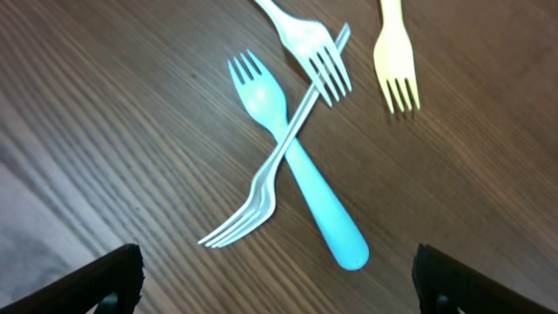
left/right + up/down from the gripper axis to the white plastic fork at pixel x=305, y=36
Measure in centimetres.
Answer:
1.7 cm to the right, 6.3 cm up.
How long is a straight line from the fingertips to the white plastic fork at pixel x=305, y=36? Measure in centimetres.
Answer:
13.8 cm.
